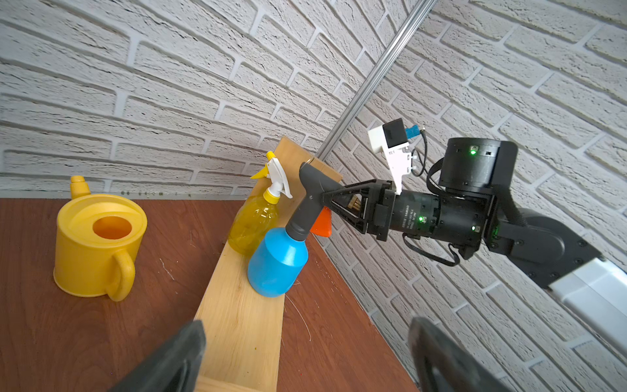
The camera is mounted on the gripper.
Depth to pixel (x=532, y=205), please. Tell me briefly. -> Depth: 0.492 m.
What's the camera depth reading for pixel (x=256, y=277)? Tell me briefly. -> Its depth is about 0.413 m.
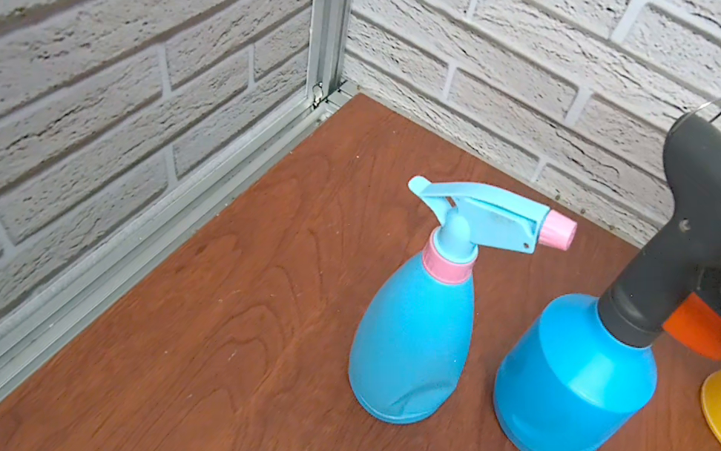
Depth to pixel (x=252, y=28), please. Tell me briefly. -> Depth: 0.544 m.
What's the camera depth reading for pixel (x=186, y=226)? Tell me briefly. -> Its depth is about 0.487 m.
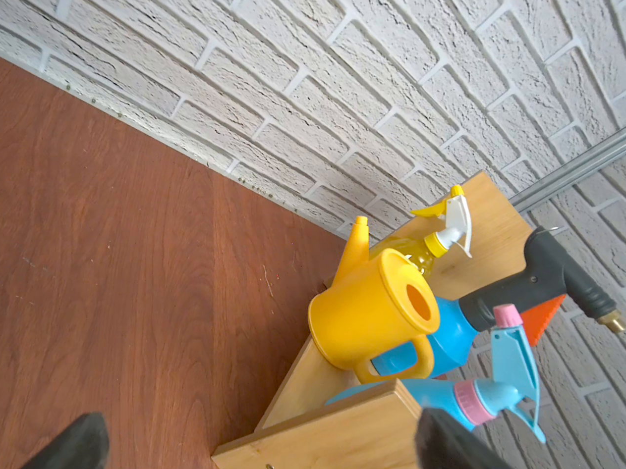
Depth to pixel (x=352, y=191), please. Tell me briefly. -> Depth: 0.735 m.
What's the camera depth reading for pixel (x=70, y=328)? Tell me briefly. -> Its depth is about 0.284 m.
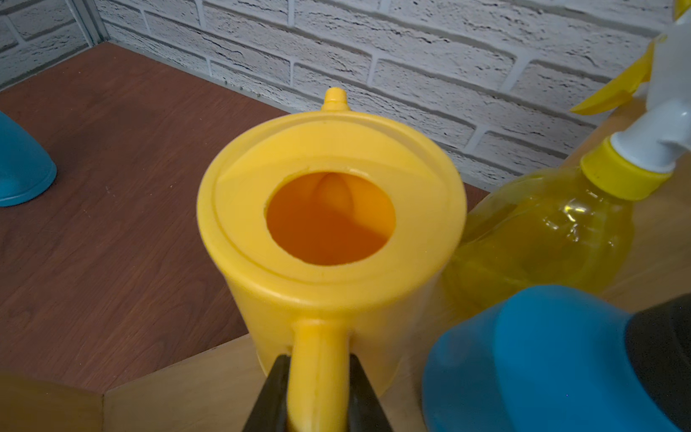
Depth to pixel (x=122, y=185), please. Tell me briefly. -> Depth: 0.352 m.
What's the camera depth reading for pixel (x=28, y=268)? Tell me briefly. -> Its depth is about 0.275 m.
